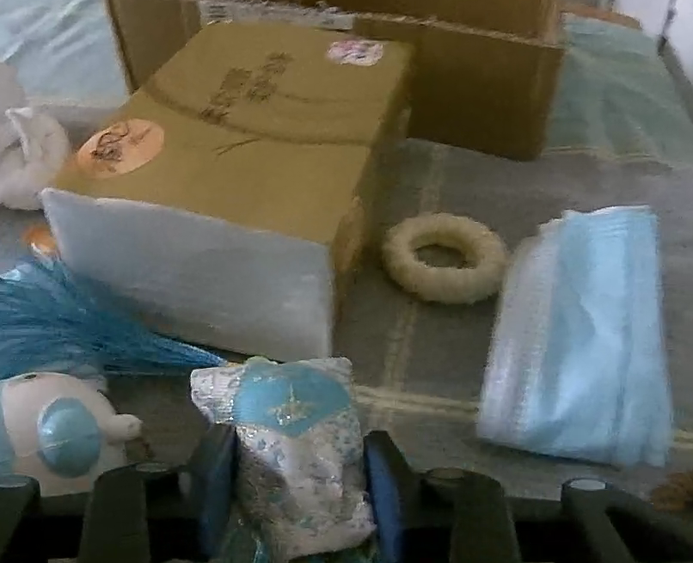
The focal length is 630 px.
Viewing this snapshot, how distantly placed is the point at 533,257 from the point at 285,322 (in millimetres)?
83

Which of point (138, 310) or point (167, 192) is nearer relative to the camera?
point (167, 192)

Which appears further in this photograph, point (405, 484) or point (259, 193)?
point (259, 193)

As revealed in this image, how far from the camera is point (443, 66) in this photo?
271mm

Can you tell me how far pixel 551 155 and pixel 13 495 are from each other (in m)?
0.279

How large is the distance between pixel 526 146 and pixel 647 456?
165mm

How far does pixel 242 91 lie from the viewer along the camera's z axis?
220 millimetres

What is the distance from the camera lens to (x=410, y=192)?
276 mm

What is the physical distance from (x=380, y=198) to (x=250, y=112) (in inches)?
2.30

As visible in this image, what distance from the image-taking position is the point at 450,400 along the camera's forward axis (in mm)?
206

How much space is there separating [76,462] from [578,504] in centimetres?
11.8

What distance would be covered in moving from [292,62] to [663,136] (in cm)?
20.8

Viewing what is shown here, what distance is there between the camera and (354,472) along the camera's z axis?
125mm

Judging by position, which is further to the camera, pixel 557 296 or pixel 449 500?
pixel 557 296

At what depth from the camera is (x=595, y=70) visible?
36.5cm

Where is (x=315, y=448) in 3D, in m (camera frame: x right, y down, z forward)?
(-0.006, 0.033, 0.125)

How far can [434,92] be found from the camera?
28.3 cm

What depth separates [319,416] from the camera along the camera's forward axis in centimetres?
12.9

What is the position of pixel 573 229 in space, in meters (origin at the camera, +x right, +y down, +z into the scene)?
(0.078, -0.018, 0.210)

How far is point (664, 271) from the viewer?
24.0 centimetres

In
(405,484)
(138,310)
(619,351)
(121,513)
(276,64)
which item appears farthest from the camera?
(276,64)

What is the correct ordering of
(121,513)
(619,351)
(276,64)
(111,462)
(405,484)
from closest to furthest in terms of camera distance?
(121,513) < (405,484) < (111,462) < (619,351) < (276,64)

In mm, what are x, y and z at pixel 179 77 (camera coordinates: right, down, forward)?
(-63, -78, 231)
